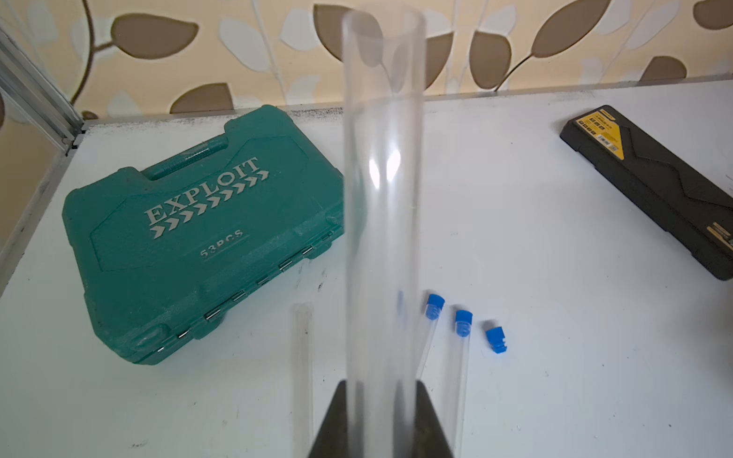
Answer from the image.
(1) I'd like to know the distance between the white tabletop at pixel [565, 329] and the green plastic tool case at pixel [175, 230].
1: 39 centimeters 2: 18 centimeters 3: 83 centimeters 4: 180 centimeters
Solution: 1
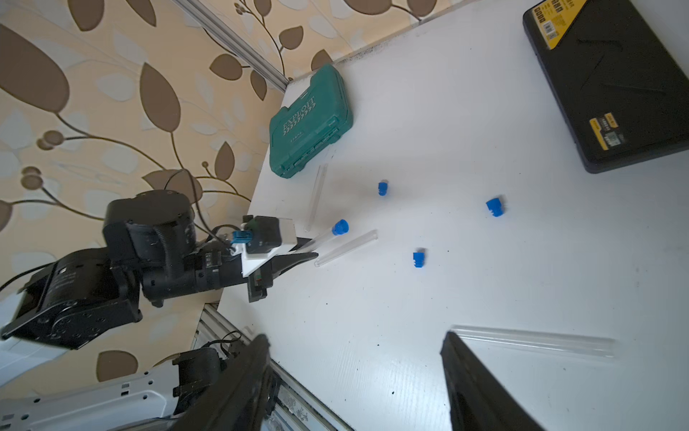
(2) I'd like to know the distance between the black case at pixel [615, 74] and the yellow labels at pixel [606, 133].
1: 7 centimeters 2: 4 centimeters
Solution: 1
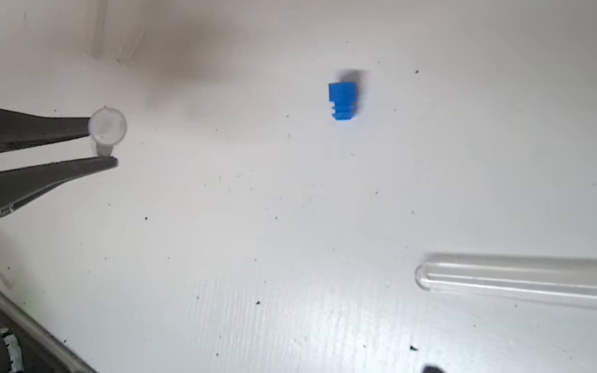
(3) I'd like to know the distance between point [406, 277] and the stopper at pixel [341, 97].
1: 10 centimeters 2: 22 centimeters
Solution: 1
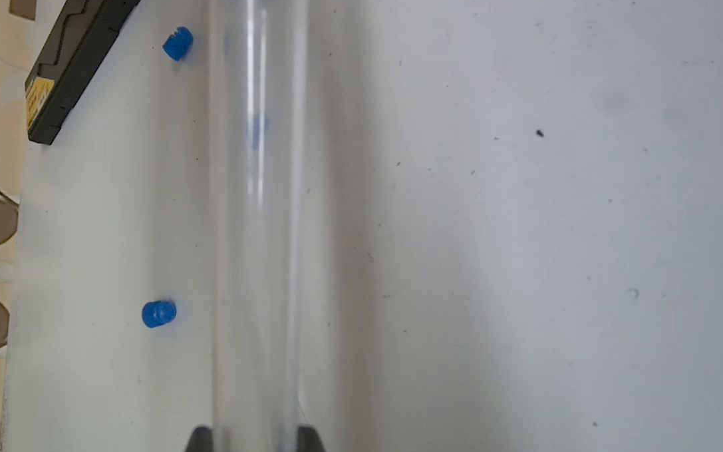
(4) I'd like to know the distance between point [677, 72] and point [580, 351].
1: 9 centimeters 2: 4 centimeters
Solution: 1
